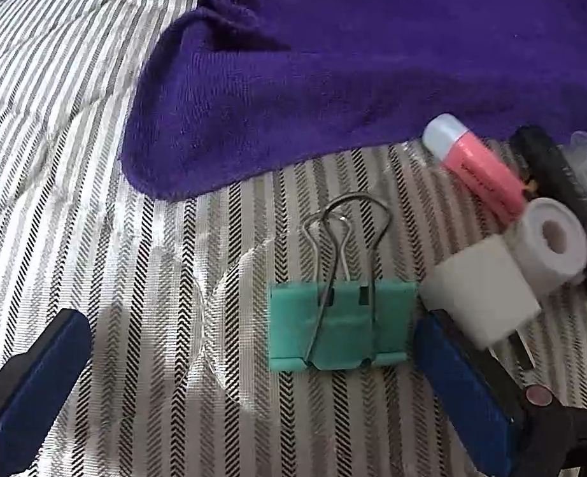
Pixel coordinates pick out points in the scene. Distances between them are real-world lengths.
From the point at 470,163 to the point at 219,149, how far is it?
94mm

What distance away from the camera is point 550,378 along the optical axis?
111 millimetres

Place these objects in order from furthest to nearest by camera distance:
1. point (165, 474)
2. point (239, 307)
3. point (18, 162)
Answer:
point (18, 162) > point (239, 307) > point (165, 474)

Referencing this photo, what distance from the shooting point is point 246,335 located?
0.382 ft

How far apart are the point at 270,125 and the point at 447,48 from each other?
12.3cm

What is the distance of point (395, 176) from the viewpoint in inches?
5.78

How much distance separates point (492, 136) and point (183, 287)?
14.3cm

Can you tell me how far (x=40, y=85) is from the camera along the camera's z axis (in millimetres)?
165

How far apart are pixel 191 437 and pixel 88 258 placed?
70 millimetres

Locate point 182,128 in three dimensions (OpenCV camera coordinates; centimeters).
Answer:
(-3.8, -3.8, 12.6)

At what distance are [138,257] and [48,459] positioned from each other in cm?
7.7

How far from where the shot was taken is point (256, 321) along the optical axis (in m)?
0.119

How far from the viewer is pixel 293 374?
112 mm

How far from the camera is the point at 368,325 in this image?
0.351 feet

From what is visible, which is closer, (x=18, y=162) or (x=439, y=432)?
(x=439, y=432)

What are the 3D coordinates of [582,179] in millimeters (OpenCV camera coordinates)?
(137, -23, 145)

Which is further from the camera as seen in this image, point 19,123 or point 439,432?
point 19,123

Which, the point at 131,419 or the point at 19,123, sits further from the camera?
the point at 19,123

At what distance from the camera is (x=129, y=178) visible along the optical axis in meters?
0.124

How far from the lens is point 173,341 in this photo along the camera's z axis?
0.114 m

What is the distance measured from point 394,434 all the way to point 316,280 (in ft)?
0.182

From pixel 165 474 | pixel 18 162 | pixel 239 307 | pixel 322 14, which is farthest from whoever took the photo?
pixel 322 14

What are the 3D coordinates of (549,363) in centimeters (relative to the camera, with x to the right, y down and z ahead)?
(9.3, 4.7, 11.4)
